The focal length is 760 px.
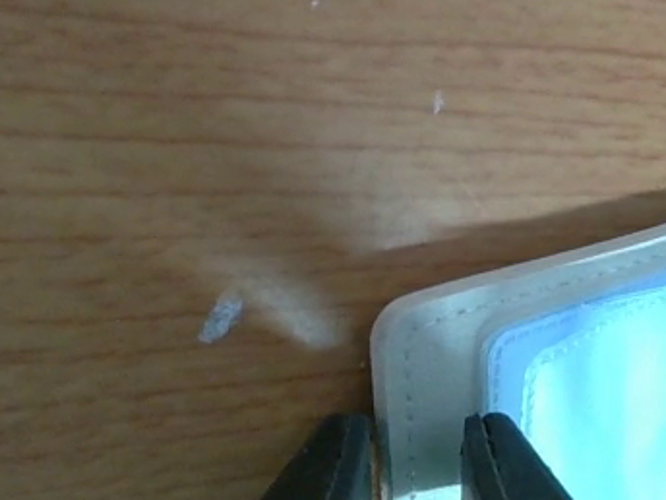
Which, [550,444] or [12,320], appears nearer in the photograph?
[12,320]

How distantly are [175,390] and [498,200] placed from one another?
4.4cm

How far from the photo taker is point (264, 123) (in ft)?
0.261

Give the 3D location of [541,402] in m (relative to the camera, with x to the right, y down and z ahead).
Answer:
(0.028, 0.020, 0.100)

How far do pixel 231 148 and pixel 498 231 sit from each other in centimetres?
3.7

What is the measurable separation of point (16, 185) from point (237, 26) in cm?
2.6

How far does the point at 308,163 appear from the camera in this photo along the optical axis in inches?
3.27

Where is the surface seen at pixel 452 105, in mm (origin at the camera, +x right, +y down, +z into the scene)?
(14, -17, 87)

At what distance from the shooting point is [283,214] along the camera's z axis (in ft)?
0.276

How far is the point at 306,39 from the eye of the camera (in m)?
0.078

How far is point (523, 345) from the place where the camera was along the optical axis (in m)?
0.096

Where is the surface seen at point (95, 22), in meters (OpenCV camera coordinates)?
(-0.022, -0.021, 0.070)

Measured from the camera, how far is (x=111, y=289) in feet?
0.264

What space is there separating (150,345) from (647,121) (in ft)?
0.226

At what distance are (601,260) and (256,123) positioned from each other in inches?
1.99

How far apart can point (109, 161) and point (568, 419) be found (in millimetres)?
68

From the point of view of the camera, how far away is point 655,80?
3.78 inches

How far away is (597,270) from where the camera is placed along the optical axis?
0.100 meters

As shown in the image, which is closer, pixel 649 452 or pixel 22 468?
pixel 22 468

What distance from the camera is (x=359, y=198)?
87mm
